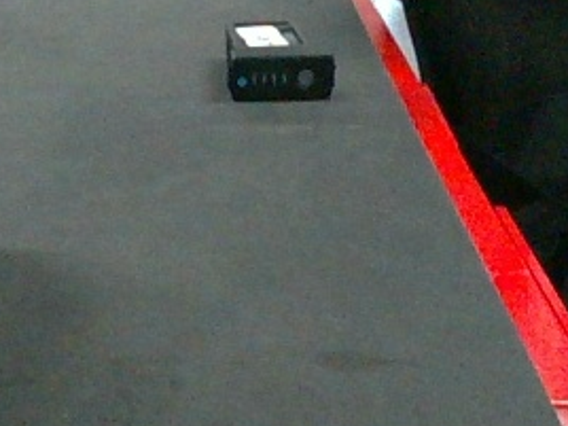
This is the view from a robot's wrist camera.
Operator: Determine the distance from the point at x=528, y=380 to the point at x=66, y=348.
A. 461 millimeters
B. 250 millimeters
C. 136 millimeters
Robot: B.
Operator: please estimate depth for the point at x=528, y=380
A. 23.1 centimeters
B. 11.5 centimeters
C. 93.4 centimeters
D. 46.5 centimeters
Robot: D.
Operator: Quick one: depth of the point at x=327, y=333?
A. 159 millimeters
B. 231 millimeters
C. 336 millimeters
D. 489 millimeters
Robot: D.
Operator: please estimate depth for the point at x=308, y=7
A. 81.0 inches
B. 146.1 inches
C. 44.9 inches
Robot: C.
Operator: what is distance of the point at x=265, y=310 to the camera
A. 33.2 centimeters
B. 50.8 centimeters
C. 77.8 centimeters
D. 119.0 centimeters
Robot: B.
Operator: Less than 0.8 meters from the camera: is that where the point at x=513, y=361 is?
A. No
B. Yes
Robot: B.
